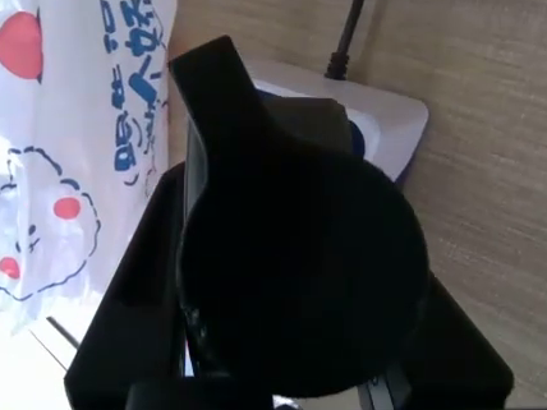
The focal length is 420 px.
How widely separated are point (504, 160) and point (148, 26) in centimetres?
18.9

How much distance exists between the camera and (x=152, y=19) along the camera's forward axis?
225 mm

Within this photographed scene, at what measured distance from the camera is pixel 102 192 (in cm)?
23.3

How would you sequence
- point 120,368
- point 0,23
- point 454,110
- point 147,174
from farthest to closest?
point 147,174 > point 454,110 > point 0,23 > point 120,368

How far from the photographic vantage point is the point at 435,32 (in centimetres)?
19.7

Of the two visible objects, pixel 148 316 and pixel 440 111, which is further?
pixel 440 111

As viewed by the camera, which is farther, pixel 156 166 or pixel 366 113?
pixel 156 166

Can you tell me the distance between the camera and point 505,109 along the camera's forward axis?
0.627ft

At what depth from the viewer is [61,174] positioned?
0.20 metres

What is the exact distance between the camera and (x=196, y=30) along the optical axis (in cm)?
26.6

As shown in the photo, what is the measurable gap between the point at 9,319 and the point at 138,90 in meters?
0.16

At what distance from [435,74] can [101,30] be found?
16.1 cm

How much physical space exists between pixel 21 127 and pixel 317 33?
157mm

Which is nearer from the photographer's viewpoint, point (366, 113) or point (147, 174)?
point (366, 113)

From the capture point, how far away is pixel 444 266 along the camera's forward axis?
8.62 inches

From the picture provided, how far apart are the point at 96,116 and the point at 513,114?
0.20 m

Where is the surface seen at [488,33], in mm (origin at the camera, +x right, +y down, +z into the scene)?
(90, -73, 187)

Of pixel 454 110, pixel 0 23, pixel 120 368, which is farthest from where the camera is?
pixel 454 110

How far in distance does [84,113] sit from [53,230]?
0.07 m

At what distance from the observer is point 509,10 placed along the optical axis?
182 mm

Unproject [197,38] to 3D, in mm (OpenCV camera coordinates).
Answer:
(-50, -109, 267)

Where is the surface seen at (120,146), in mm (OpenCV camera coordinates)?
(-88, -34, 233)

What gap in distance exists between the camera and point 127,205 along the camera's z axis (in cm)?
25.5
